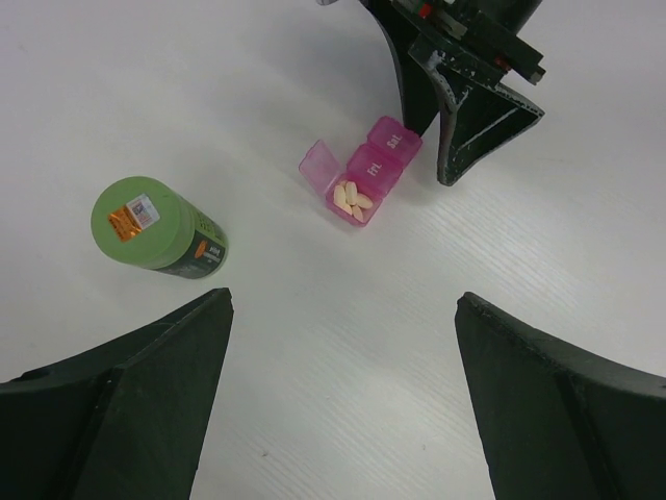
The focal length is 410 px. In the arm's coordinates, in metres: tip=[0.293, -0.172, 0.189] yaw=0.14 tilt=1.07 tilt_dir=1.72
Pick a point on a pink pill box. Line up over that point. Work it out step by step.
Pink pill box: pixel (352, 192)
Spot straight below the gripper: (346, 318)
Offset right in the picture ~ 0.005 m
Offset up in the picture ~ 0.095 m
Picture right, in the arm's axes = (cos(yaw), sin(yaw)) = (cos(0.14), sin(0.14)) = (0.990, 0.140)
Picture up, in the arm's axes = (-sin(yaw), cos(yaw)) = (-0.140, 0.990)
Move = offset right * picture right + offset up * picture up = 0.005 * (0.990, 0.140) + 0.095 * (-0.140, 0.990) = (-0.008, 0.095) m
New position = tip + move = (0.293, -0.172) + (-0.008, 0.095) = (0.285, -0.077) m
Length of the move = sqrt((-0.008)**2 + 0.095**2) = 0.095 m
Lined up before moving (within 0.02 m)? 0.095 >= 0.02, so no
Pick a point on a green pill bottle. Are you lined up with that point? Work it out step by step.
Green pill bottle: pixel (147, 226)
Spot straight below the gripper: (346, 318)
Offset right in the picture ~ -0.106 m
Offset up in the picture ~ 0.045 m
Picture right, in the arm's axes = (cos(yaw), sin(yaw)) = (cos(0.14), sin(0.14)) = (0.990, 0.140)
Picture up, in the arm's axes = (-sin(yaw), cos(yaw)) = (-0.140, 0.990)
Move = offset right * picture right + offset up * picture up = -0.106 * (0.990, 0.140) + 0.045 * (-0.140, 0.990) = (-0.111, 0.030) m
New position = tip + move = (0.293, -0.172) + (-0.111, 0.030) = (0.182, -0.142) m
Length of the move = sqrt((-0.111)**2 + 0.030**2) = 0.115 m
Lined up (within 0.02 m)? 0.115 >= 0.02, so no
